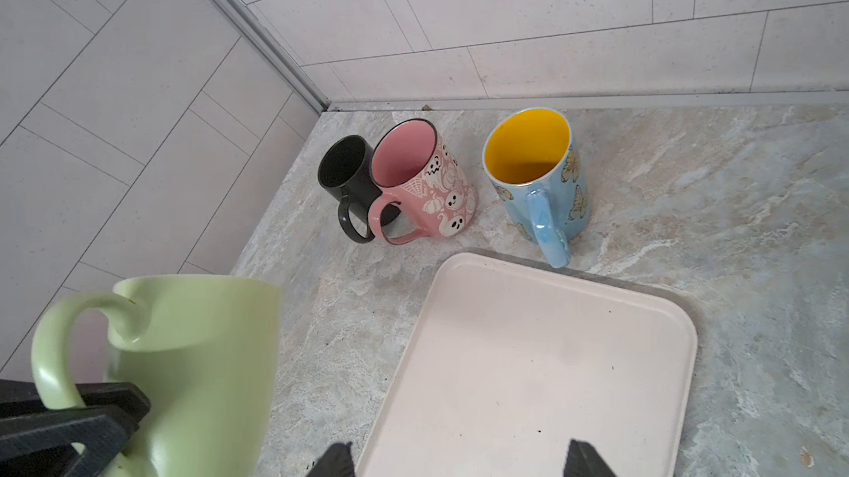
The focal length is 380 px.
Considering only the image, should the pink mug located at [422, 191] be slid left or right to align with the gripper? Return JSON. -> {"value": "right"}
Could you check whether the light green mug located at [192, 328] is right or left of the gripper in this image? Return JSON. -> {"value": "left"}
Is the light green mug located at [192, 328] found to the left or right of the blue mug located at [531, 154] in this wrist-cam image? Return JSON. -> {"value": "left"}
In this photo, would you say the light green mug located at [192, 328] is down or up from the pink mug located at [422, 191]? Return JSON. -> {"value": "down"}
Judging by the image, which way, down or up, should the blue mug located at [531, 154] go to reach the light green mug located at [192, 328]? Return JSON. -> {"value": "down"}
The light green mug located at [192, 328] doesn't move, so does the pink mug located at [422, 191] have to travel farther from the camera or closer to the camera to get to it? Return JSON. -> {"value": "closer"}
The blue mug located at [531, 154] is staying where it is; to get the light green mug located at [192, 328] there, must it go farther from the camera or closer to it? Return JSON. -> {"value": "farther"}
